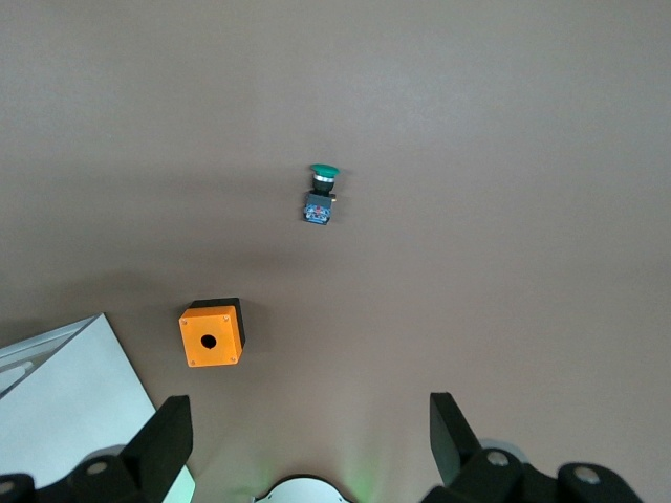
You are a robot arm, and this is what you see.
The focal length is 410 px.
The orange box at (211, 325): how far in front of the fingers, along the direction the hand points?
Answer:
39.3 cm
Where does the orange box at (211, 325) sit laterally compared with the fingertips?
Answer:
16.1 cm left
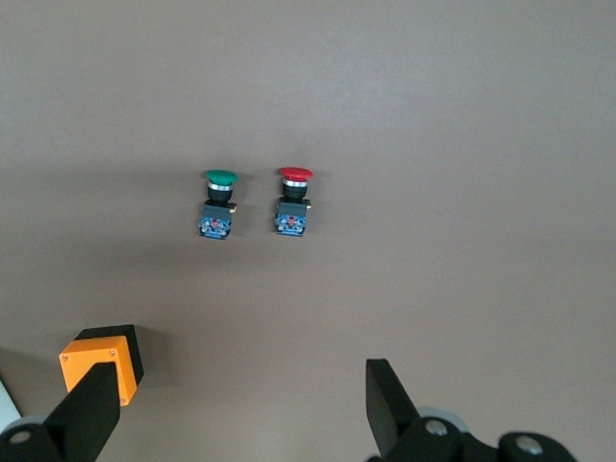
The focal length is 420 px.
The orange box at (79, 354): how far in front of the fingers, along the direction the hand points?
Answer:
32.3 cm
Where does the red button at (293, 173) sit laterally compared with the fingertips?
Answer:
4.1 cm right
